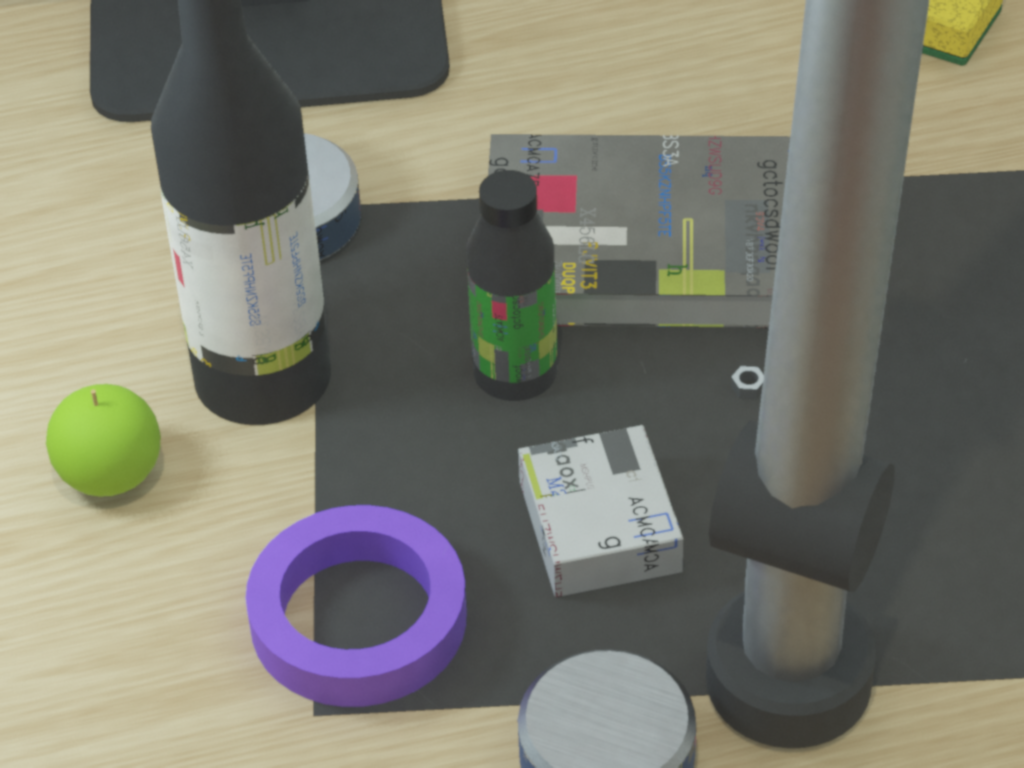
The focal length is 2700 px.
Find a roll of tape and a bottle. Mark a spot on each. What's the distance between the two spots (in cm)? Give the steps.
Roll of tape: at (366, 666), depth ≈ 132.1 cm
Bottle: at (512, 290), depth ≈ 140.8 cm
Gap in the image plane ≈ 20.0 cm
Depth gap = 140.8 - 132.1 = 8.7 cm
Total distance = √(gap in the image plane² + depth gap²) = √(20.0² + 8.7²) = 21.8 cm
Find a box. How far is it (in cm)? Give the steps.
Location: (600, 511)
Edge pixels: (533, 523), (667, 497)
Apparent span = √((667 - 533)² + (523 - 497)²) = 136 px
Physical span ≈ 7.0 cm
Depth = focal length · physical span / apparent span = 2700 · 7.0 / 136 = 139.0 cm
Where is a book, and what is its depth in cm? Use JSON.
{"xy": [657, 224], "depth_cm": 152.4}
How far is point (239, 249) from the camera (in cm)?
136.6
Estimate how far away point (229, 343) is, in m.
1.418
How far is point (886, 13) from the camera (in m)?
1.036
